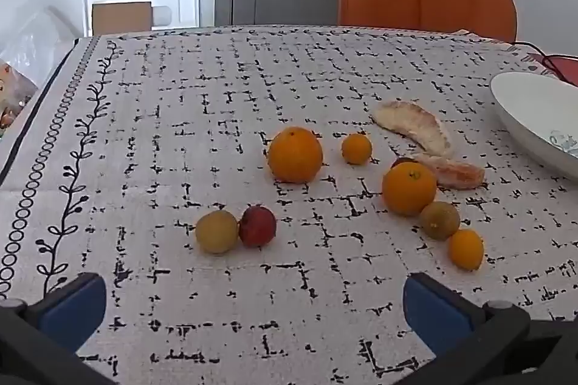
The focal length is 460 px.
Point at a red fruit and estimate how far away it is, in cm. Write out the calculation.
Pixel: (256, 229)
Edges: (257, 206), (257, 246)
Apparent size = 246 - 206 = 40 px
True size ~ 2.5 cm
Distance from the camera = focal length * true size / apparent size = 460 * 2.5 / 40 = 28.8 cm
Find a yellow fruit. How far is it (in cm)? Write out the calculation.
Pixel: (293, 152)
Edges: (295, 126), (295, 183)
Apparent size = 183 - 126 = 57 px
True size ~ 4.2 cm
Distance from the camera = focal length * true size / apparent size = 460 * 4.2 / 57 = 33.9 cm
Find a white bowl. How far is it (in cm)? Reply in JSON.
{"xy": [566, 127], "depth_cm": 43.2}
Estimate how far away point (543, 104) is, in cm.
45.2
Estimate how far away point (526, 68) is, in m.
0.575
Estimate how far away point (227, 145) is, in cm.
37.3
